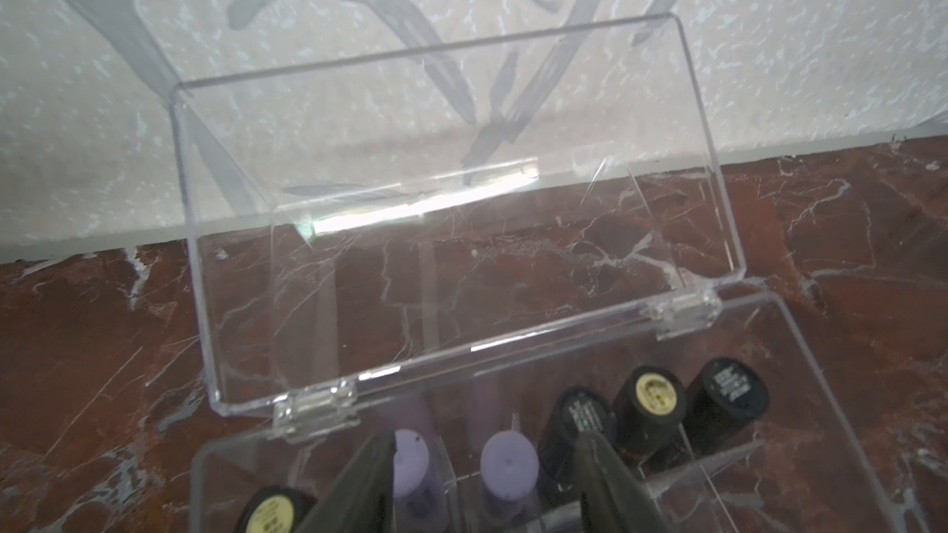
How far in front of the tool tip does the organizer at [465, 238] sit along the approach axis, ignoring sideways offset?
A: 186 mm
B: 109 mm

A

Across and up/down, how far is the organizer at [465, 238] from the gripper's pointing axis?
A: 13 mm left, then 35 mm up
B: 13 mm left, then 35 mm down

B

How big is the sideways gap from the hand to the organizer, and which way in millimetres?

13 mm left

